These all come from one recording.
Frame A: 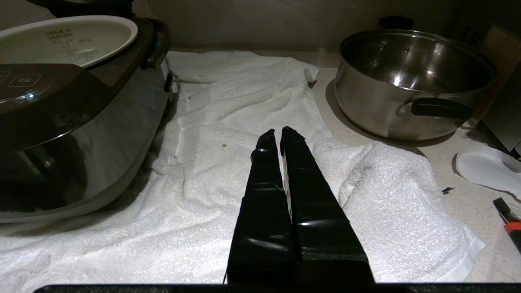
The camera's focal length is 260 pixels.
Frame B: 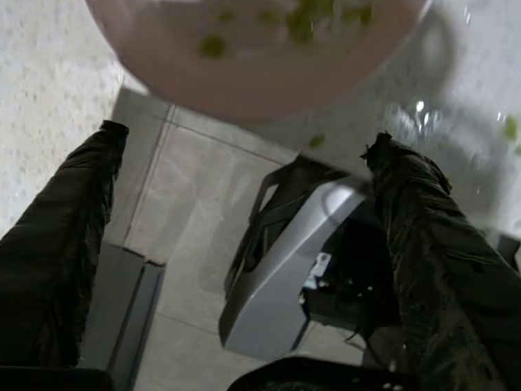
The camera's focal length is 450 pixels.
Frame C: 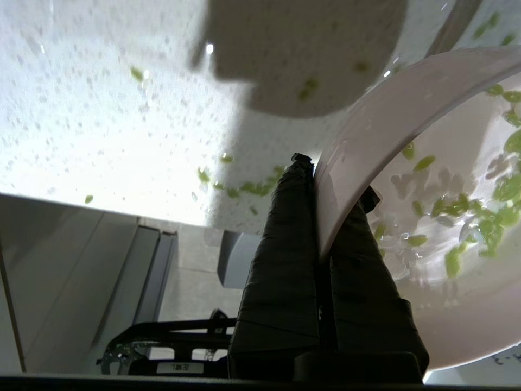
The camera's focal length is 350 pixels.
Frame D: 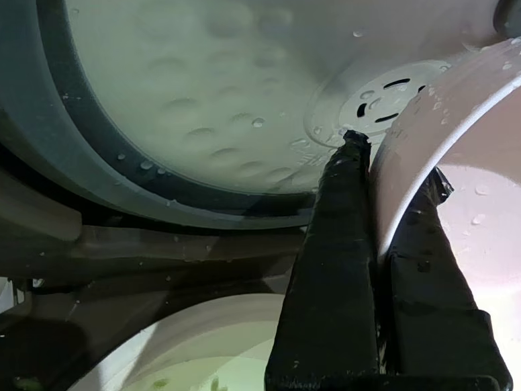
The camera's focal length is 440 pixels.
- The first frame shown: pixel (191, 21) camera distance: 64.0 cm
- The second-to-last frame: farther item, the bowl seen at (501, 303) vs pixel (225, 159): pixel (225, 159)
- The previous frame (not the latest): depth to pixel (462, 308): 16.6 cm
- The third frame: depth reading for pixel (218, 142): 24.4 cm
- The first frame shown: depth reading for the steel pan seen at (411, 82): 53.4 cm
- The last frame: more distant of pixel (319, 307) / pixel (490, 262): pixel (490, 262)
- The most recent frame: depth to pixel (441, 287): 8.1 cm
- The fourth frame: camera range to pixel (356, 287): 8.2 cm
